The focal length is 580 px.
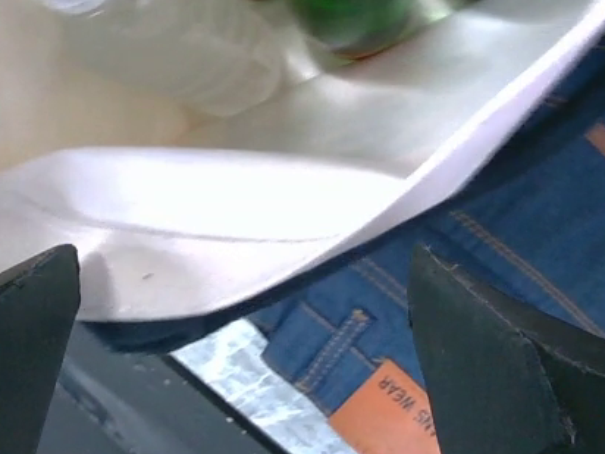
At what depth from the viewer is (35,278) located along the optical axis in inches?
4.68

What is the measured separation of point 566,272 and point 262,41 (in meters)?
0.20

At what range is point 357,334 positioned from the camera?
0.33 meters

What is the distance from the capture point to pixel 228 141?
32.1 cm

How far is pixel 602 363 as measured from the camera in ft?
0.26

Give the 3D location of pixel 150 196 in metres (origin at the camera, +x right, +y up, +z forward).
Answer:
(-0.041, 0.008, 0.155)

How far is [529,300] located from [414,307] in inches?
7.67

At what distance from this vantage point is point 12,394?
10.9 cm

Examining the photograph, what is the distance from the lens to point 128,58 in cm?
20.9

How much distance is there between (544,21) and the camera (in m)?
0.27

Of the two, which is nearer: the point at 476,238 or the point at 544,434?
the point at 544,434

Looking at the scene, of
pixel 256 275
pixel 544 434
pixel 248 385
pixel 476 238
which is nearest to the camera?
pixel 544 434

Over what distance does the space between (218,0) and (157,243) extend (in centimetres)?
12.1

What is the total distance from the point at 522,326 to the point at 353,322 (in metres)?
0.24

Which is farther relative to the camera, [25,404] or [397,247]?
[397,247]

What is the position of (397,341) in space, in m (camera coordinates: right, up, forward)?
(0.051, -0.062, 0.327)

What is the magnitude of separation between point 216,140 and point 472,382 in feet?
0.81

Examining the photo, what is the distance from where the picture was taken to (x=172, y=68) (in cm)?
23.0

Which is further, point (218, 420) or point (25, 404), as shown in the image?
point (218, 420)

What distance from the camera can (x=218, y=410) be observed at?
1.236 ft

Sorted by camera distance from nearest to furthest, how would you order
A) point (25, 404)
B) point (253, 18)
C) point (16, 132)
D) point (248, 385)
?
point (25, 404), point (16, 132), point (253, 18), point (248, 385)

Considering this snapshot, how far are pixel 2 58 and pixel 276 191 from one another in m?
0.11

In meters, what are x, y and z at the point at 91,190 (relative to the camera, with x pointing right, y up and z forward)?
(-0.058, 0.010, 0.156)
